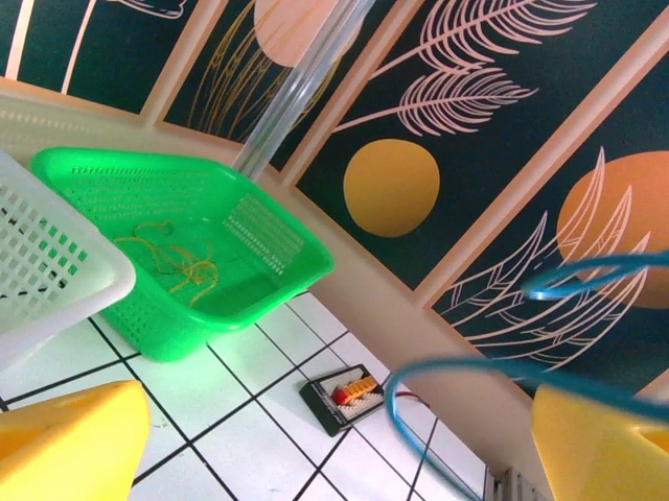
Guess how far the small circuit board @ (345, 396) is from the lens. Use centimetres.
51.2
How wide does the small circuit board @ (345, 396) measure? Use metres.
0.068
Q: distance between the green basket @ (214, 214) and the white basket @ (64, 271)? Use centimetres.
37.7
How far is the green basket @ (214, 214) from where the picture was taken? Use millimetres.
693
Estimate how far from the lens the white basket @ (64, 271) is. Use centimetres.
32.5
